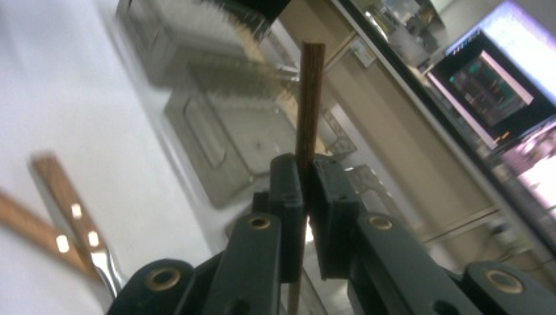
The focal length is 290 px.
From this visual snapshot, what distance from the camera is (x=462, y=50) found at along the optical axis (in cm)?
159.5

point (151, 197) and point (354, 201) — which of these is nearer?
point (354, 201)

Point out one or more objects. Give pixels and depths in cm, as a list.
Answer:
- single chopstick (308,97): 8.6 cm

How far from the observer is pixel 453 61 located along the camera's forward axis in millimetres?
1624

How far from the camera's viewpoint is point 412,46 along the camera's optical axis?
1.648 meters

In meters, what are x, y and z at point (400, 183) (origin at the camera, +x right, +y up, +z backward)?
(0.707, -0.146, -1.635)

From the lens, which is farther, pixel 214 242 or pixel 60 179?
pixel 214 242

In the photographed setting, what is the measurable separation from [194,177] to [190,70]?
0.396 ft

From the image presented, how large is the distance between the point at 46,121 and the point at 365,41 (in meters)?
1.685

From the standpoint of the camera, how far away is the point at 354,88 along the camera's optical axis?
1.743 m

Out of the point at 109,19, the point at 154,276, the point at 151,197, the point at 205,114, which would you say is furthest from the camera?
the point at 109,19

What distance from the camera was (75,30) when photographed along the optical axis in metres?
0.343

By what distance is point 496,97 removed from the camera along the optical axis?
152.4 centimetres

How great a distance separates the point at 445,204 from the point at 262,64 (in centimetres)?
142.9

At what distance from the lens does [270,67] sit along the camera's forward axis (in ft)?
1.498

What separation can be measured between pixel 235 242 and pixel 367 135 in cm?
176.7

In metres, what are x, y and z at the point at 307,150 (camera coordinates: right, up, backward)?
(0.010, 0.002, -0.095)

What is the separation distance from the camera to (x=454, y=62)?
162.2cm
